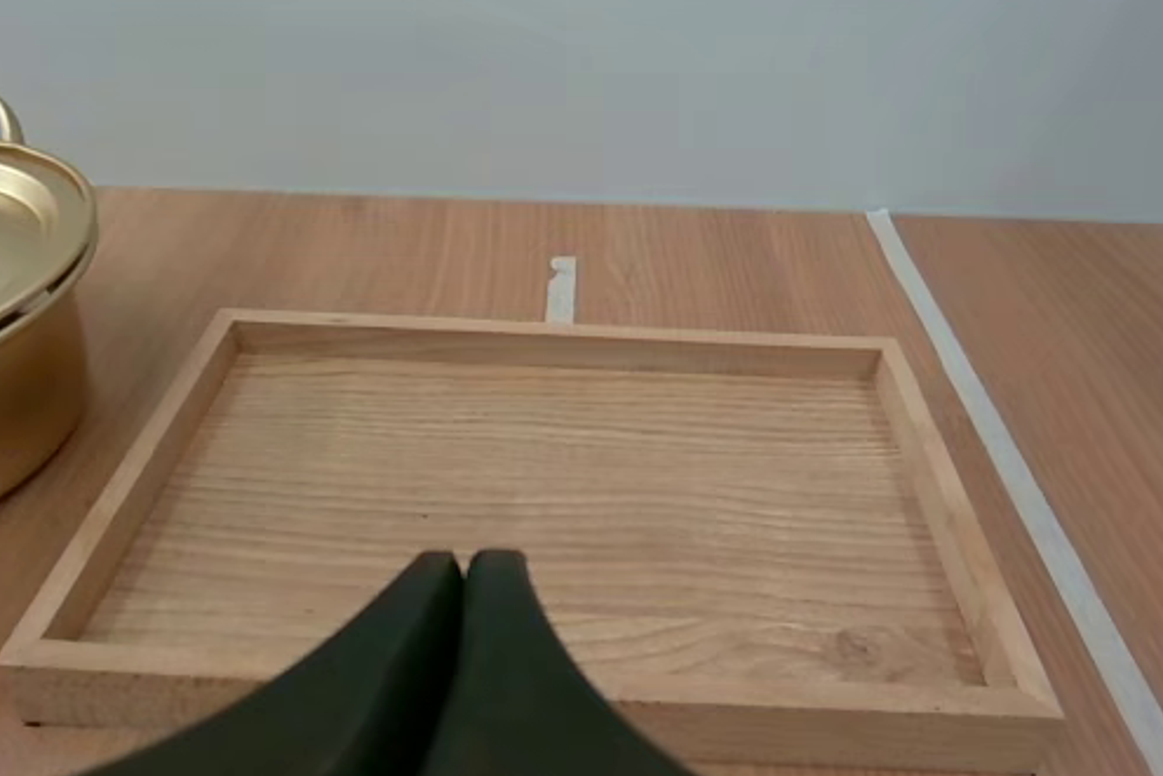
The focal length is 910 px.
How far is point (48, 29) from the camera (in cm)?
43.4
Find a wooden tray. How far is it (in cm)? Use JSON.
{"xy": [741, 518], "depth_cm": 28.8}
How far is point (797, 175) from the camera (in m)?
0.468
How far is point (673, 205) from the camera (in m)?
0.480
